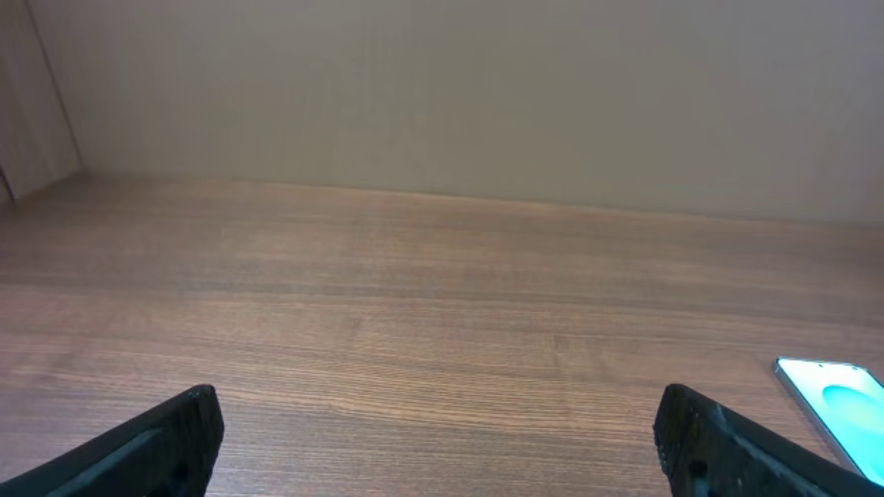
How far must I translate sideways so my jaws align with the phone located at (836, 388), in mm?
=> Right by 298 mm.
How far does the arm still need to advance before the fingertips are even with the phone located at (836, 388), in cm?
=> About 18.4 cm.
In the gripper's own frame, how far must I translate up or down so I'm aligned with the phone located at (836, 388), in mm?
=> Down by 169 mm.
